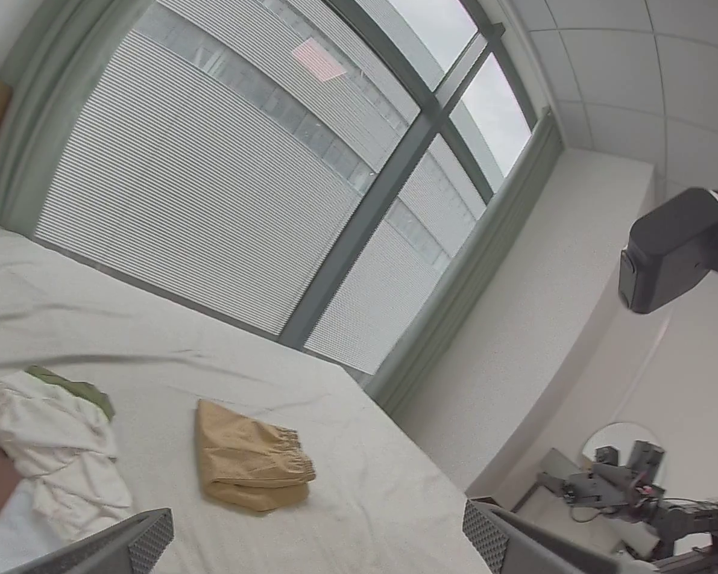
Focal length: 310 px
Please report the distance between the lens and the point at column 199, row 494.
39.0 centimetres

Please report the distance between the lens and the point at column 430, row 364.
223.0 centimetres

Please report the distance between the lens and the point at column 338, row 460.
77.5 centimetres

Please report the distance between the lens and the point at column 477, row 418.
195.1 centimetres

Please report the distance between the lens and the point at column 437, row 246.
210.9 centimetres

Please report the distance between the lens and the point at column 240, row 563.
31.5 centimetres

